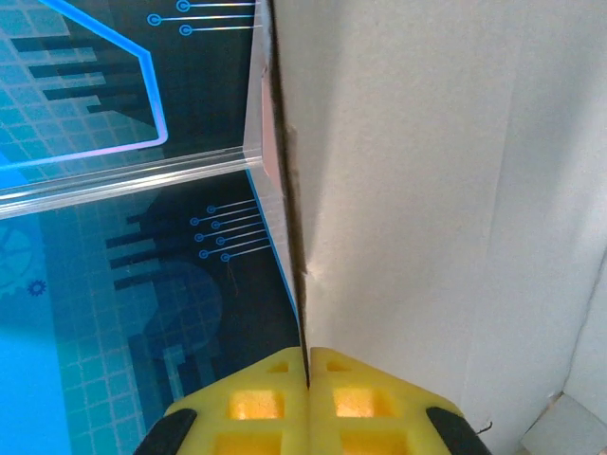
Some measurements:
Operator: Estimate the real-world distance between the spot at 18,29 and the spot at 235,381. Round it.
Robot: 22in
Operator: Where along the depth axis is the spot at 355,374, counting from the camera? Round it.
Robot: 3in
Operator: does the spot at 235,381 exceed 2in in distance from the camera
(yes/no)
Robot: yes
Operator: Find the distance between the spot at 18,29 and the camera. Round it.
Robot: 17in
